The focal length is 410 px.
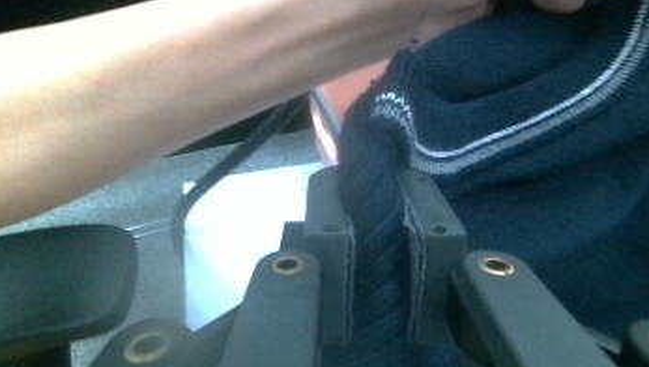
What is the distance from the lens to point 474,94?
151mm

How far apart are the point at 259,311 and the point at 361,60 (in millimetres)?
140

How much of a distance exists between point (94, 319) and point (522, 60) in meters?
0.270

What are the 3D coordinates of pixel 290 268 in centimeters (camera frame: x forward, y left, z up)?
(7.5, 0.6, -1.6)

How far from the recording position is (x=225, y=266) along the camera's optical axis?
313 mm

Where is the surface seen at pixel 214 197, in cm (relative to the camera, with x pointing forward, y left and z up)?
(37.1, 10.0, -1.3)

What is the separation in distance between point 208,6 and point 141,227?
1.272 metres

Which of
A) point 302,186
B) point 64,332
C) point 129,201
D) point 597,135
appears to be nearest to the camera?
point 597,135

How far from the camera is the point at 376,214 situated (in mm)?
90

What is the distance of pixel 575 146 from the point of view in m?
0.145

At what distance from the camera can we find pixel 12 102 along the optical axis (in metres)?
0.152

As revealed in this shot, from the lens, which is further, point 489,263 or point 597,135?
point 597,135

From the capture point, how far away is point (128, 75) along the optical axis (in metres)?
0.154

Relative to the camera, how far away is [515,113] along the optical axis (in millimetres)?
147

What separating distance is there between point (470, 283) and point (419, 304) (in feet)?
0.049

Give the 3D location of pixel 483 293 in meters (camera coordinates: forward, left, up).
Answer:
(0.066, -0.026, -0.018)

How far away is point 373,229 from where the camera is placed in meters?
0.089

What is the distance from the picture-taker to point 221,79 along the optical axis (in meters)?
0.162

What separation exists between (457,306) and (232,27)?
128 mm

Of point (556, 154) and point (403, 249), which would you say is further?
point (556, 154)

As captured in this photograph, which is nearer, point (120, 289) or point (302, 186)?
point (120, 289)

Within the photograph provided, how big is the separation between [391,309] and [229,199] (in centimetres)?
29.4

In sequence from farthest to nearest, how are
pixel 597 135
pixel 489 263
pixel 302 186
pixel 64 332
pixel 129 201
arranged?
pixel 129 201 > pixel 302 186 > pixel 64 332 > pixel 597 135 > pixel 489 263
